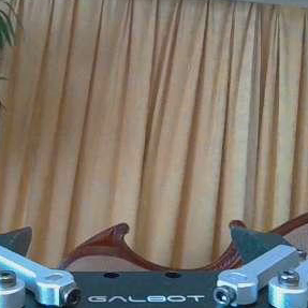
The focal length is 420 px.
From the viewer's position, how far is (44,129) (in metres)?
2.61

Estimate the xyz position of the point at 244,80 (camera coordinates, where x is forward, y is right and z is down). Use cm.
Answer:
(272.8, 56.4, -47.1)

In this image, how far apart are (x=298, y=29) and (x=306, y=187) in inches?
40.26

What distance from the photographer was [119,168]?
2.64 m

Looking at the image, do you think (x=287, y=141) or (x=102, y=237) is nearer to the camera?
(x=102, y=237)

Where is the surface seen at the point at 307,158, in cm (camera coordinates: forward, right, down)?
(278.4, 96.4, 2.4)

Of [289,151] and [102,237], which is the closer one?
[102,237]

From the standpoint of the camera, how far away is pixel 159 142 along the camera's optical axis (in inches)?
106.00

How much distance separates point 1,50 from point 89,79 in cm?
58.2

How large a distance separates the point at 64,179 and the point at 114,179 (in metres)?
0.31

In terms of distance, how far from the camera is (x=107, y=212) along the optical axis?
2626 millimetres

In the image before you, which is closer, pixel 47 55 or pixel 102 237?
pixel 102 237

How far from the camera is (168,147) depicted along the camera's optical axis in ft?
8.81

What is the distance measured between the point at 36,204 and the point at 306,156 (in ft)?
5.65

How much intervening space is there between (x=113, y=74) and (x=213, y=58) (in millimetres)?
650

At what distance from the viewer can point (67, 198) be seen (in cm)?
257.7

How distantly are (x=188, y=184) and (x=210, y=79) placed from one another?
27.01 inches

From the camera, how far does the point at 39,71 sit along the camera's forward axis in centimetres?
263.1

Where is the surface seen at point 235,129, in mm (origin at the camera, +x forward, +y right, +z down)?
(2696, 502, -156)

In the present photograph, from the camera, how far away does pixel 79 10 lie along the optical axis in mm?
2690

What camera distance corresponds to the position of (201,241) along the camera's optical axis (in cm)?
262.3
